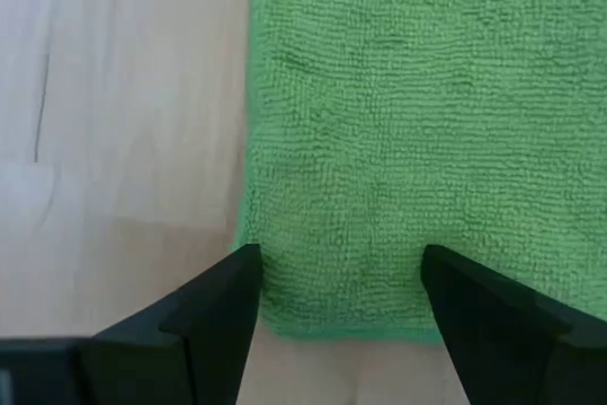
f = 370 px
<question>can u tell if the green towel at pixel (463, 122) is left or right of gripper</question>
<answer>Right</answer>
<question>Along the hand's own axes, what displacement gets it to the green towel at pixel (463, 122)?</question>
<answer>Right 3.5 cm, up 4.0 cm and forward 1.7 cm</answer>
